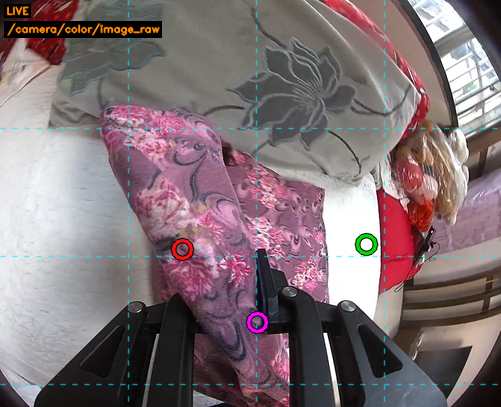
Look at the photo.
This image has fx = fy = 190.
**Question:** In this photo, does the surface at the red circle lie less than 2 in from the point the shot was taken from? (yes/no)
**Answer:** no

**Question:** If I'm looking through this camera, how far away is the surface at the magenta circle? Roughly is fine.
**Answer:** roughly 3 in

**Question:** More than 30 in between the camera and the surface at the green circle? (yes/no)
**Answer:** no

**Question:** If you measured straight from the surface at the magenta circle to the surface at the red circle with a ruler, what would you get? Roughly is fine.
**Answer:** roughly 2 in

